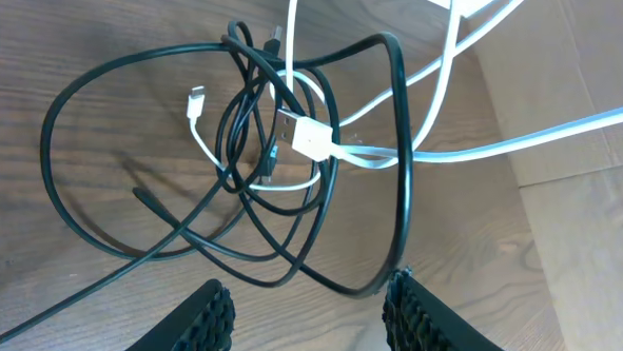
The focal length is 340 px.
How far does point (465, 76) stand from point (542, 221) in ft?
1.132

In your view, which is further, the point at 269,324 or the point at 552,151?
the point at 552,151

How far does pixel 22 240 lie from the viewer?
0.232 metres

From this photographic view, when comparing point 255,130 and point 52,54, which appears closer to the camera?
point 52,54

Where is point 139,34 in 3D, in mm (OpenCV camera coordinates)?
(-161, -132, 318)

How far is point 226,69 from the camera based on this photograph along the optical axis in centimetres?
36.7

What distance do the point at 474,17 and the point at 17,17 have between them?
0.840 m

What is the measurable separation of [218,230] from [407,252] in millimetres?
274

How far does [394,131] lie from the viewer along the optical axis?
52.4 centimetres

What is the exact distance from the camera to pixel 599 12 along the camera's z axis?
0.619 metres

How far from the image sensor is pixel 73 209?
0.254 meters

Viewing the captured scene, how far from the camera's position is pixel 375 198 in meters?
0.462

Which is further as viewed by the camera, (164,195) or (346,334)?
(346,334)

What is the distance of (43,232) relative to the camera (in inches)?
9.46

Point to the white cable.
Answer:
[475, 151]

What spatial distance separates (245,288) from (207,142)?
144 mm

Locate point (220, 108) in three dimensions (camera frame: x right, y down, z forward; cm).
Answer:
(-9.3, -6.9, 35.1)

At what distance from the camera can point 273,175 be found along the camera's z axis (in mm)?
370
